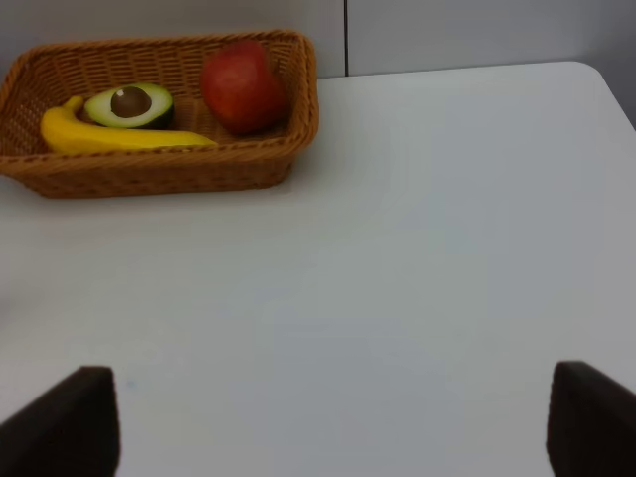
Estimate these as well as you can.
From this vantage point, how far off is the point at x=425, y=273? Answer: 468 millimetres
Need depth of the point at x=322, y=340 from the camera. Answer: 430 millimetres
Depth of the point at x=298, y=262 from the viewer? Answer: 482 millimetres
